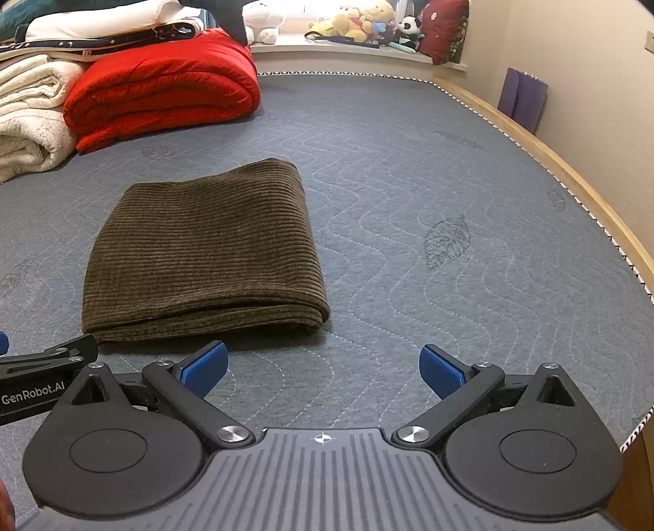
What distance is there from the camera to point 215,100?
70.6 cm

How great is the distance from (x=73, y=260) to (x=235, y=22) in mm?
876

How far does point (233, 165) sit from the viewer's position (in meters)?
0.610

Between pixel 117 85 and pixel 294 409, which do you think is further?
pixel 117 85

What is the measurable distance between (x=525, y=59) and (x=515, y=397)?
5.638 ft

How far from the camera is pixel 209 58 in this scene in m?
0.615

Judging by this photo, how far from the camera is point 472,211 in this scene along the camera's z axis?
549 millimetres

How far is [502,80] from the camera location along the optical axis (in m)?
1.187

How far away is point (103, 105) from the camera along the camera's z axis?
601 millimetres

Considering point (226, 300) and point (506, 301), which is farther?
point (506, 301)

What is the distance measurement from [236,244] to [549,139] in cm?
146.3

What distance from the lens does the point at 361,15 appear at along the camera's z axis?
1126 mm

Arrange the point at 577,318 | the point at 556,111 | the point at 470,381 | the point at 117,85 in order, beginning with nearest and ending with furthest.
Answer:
the point at 470,381 → the point at 577,318 → the point at 117,85 → the point at 556,111

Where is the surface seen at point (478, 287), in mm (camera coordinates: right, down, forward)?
(235, 20, 419)

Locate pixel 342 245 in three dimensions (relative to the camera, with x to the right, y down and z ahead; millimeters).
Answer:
(30, -45, 457)

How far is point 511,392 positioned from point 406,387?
255mm

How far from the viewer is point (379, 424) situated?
28.4 cm

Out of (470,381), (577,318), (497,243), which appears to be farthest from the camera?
(497,243)

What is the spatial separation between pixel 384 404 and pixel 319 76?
1.347m

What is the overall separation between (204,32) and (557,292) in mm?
1149

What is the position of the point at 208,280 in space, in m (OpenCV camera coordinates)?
(-0.131, 0.007, 0.333)

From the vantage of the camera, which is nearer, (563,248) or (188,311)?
(188,311)

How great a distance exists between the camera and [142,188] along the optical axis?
41.0 centimetres
